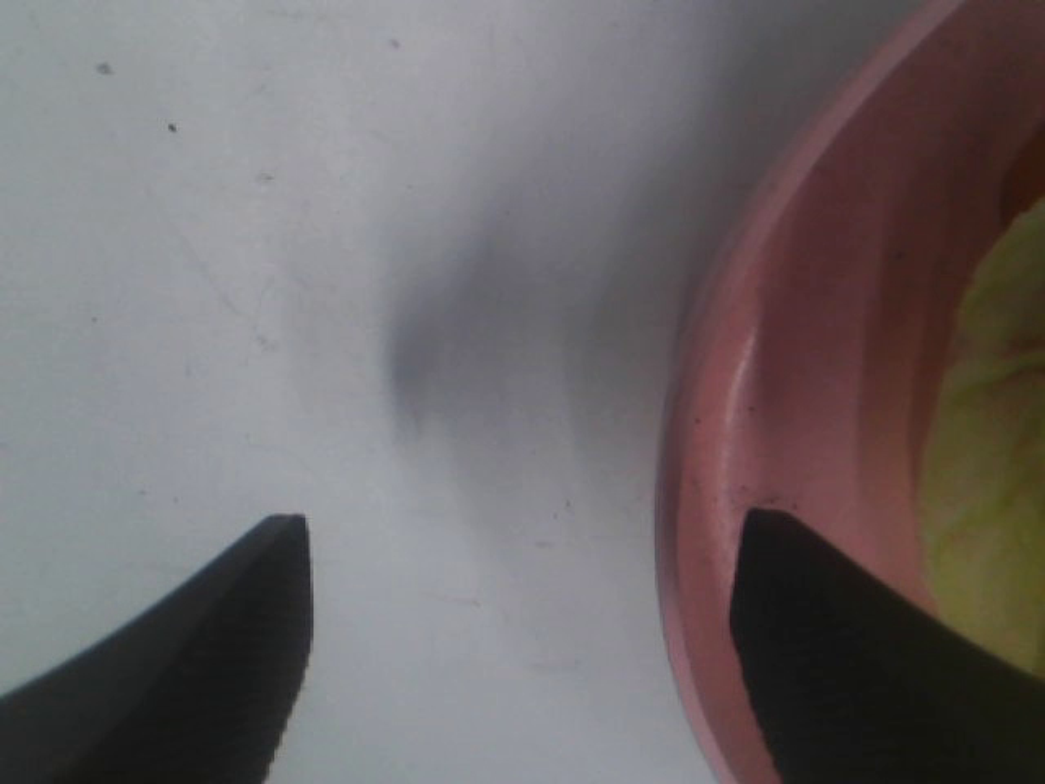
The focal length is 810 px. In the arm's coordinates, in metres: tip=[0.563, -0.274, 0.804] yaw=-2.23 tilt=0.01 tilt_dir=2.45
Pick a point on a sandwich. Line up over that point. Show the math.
Sandwich: pixel (988, 423)
Going straight down, the gripper lands at: (518, 415)
Error right in the picture ≈ 0.077 m
Error up in the picture ≈ 0.014 m
Picture right, in the arm's axes = (cos(yaw), sin(yaw)) = (cos(-2.23), sin(-2.23)) = (-0.612, -0.790)
Picture up, in the arm's axes = (-sin(yaw), cos(yaw)) = (0.790, -0.612)
Move = error right × picture right + error up × picture up = 0.077 × (-0.612, -0.790) + 0.014 × (0.790, -0.612) = (-0.036, -0.069) m
Target = tip + move = (0.563, -0.274) + (-0.036, -0.069) = (0.527, -0.343) m
Length of the move = √((-0.036)² + (-0.069)²) = 0.078 m
Lined up before the move (within 0.02 m)? 0.078 ≥ 0.02, so no
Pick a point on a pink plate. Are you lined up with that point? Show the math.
Pink plate: pixel (719, 410)
Going straight down, the gripper lands at: (518, 415)
Error right in the picture ≈ 0.038 m
Error up in the picture ≈ 0.007 m
Picture right, in the arm's axes = (cos(yaw), sin(yaw)) = (cos(-2.23), sin(-2.23)) = (-0.612, -0.790)
Picture up, in the arm's axes = (-sin(yaw), cos(yaw)) = (0.790, -0.612)
Move = error right × picture right + error up × picture up = 0.038 × (-0.612, -0.790) + 0.007 × (0.790, -0.612) = (-0.018, -0.034) m
Target = tip + move = (0.563, -0.274) + (-0.018, -0.034) = (0.545, -0.308) m
Length of the move = √((-0.018)² + (-0.034)²) = 0.038 m
Lined up (within 0.02 m)? 0.038 ≥ 0.02, so no
